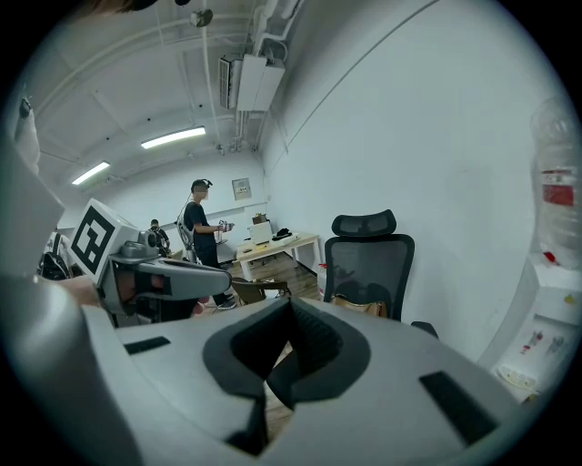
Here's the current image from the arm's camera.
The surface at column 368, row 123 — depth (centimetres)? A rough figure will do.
73 cm

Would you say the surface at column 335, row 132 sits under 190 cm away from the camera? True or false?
True

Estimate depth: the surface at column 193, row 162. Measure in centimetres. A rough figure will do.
295 cm

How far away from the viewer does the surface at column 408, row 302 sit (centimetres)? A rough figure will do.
73 cm

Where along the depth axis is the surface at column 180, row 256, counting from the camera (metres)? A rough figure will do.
2.99 m

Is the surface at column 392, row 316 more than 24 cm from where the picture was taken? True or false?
True

